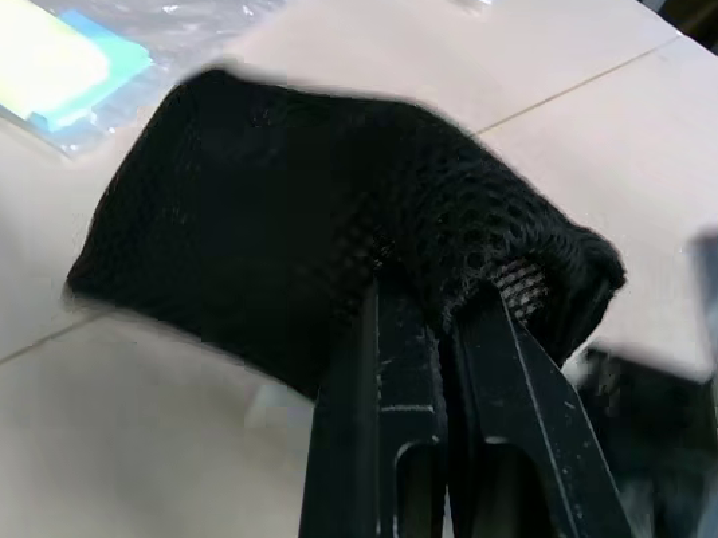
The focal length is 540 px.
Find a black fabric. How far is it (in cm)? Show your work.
Location: (195, 227)
Edges: (131, 150), (577, 344)
Apparent span = sqrt((577 - 131)^2 + (344 - 150)^2) = 486 px
True span ≈ 11.4 cm
Depth = focal length * true span / apparent span = 540 * 11.4 / 486 = 12.7 cm
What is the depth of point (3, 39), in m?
0.248
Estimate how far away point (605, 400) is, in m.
0.143
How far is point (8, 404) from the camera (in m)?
0.172
